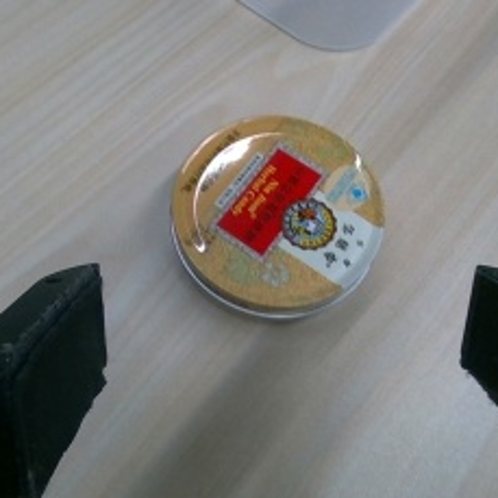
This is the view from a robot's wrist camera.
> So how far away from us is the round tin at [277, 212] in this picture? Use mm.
153 millimetres
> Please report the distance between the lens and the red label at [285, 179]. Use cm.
16 centimetres
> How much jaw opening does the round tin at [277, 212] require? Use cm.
7 centimetres
